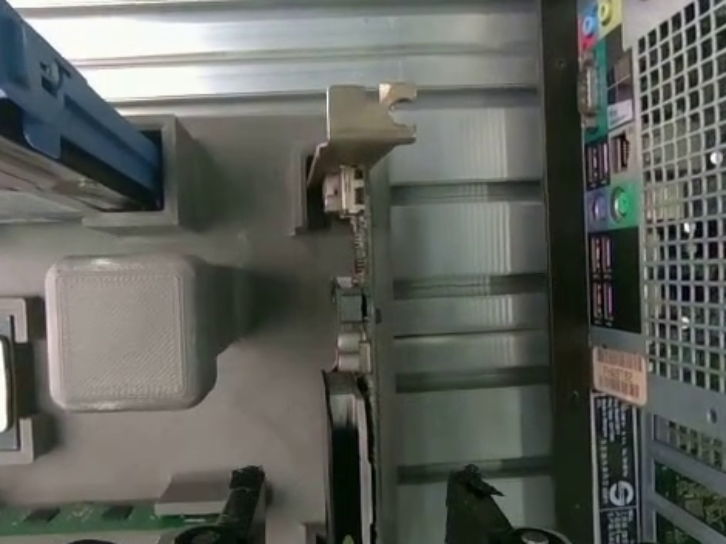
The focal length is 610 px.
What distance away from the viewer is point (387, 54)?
26.0 centimetres

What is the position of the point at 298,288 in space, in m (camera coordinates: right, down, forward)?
(-0.027, 0.007, 0.250)

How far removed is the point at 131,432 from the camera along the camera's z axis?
0.795ft

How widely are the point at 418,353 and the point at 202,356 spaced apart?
0.158 meters

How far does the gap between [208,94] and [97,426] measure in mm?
145

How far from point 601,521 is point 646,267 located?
0.366 feet

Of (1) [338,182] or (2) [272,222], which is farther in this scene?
(2) [272,222]

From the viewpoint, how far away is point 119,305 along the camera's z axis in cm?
10.7

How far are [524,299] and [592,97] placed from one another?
0.276 feet

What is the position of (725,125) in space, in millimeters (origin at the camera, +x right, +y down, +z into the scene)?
(97, -39, 168)

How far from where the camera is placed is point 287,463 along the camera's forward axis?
0.248m

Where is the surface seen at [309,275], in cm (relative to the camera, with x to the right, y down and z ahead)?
(-2.2, 0.1, 25.0)

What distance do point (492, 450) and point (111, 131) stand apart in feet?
0.641

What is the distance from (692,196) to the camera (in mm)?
180

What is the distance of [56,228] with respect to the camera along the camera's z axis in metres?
0.238

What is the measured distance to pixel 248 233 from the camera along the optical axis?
24.8cm

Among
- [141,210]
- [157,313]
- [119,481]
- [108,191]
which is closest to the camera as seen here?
[157,313]

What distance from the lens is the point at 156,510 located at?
0.221 meters

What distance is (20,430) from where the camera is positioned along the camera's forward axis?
0.227 metres

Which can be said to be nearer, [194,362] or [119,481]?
[194,362]

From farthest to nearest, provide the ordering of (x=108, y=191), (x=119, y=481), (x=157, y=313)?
(x=119, y=481)
(x=108, y=191)
(x=157, y=313)

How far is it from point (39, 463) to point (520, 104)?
251 millimetres
